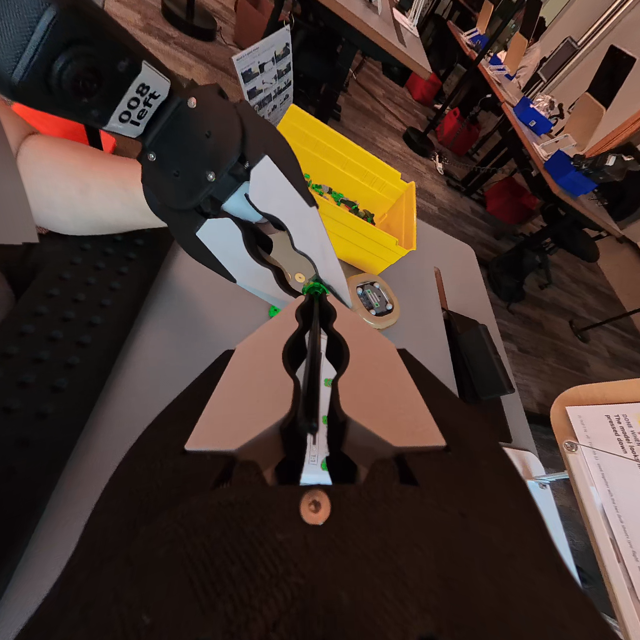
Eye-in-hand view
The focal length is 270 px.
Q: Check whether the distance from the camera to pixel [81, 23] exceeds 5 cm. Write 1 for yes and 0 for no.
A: 1
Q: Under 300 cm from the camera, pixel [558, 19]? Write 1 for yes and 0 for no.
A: 0
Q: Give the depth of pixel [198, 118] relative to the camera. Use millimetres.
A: That's 157 mm.
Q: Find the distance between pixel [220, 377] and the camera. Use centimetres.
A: The depth is 8.4 cm.
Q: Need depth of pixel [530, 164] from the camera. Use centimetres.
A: It's 195.3 cm away.
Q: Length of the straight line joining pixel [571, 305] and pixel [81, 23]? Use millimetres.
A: approx 3788 mm
